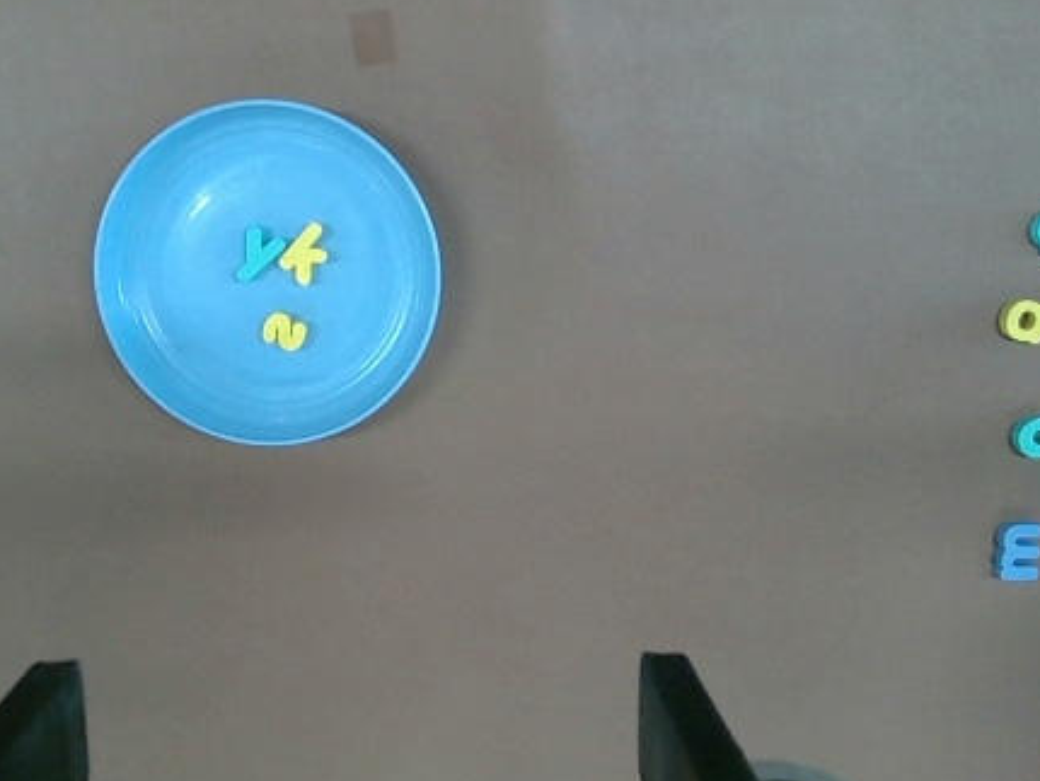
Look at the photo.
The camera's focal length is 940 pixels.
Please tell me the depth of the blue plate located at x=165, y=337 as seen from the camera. approximately 55.3 cm
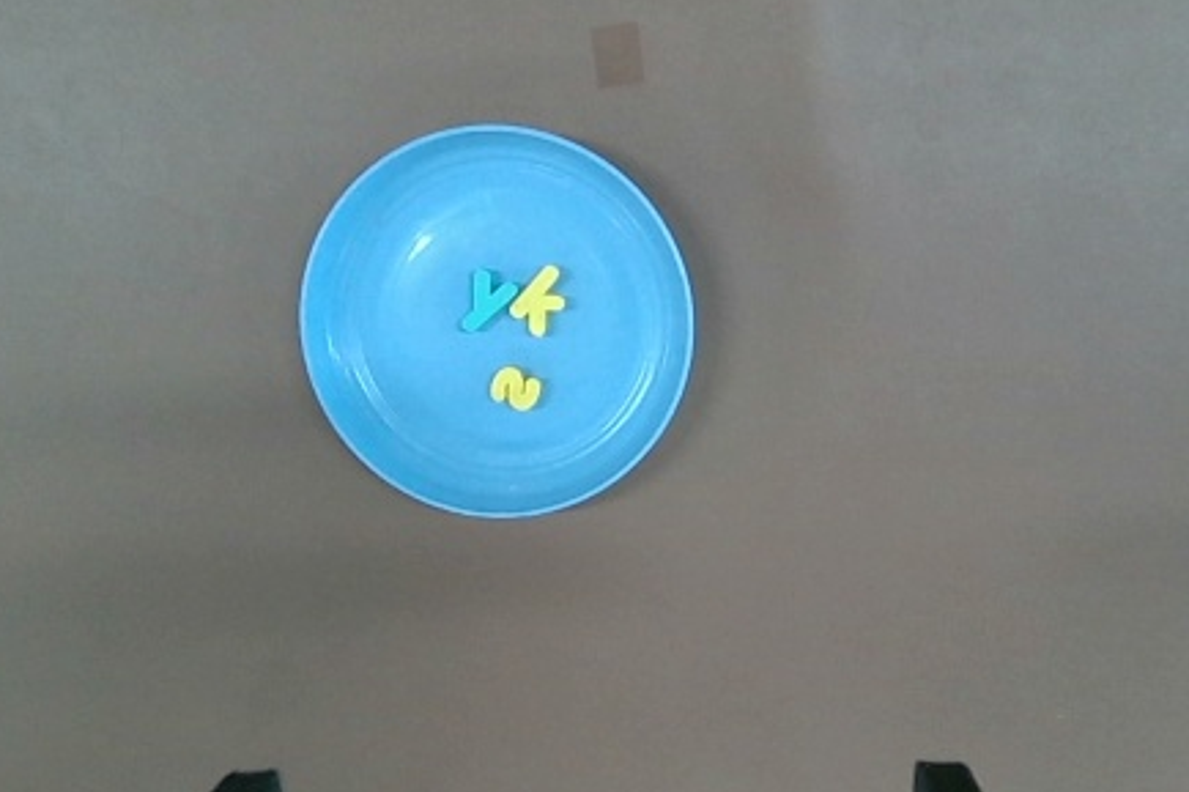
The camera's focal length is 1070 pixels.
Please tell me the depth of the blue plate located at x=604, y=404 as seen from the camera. approximately 55.4 cm
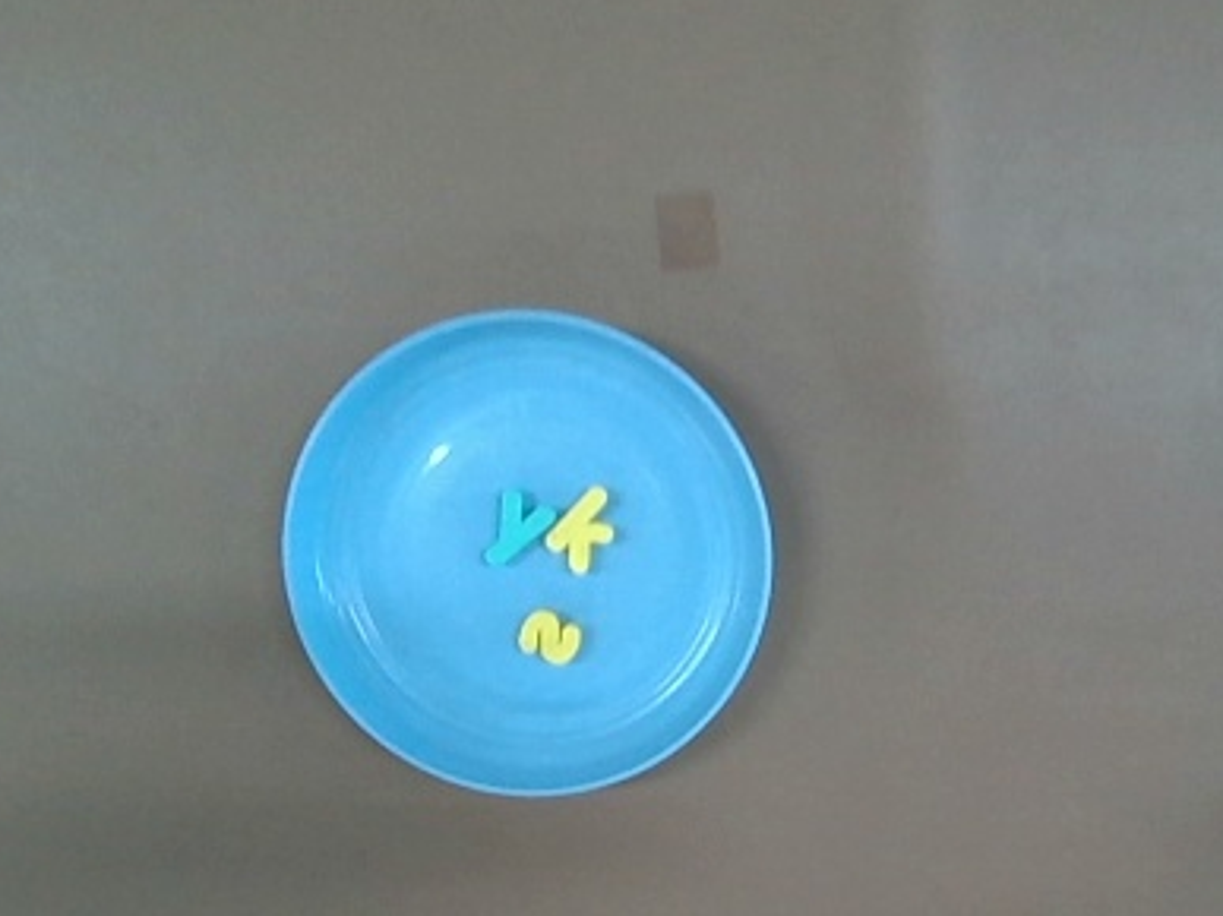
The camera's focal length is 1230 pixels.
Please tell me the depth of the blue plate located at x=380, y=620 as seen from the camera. approximately 51.4 cm
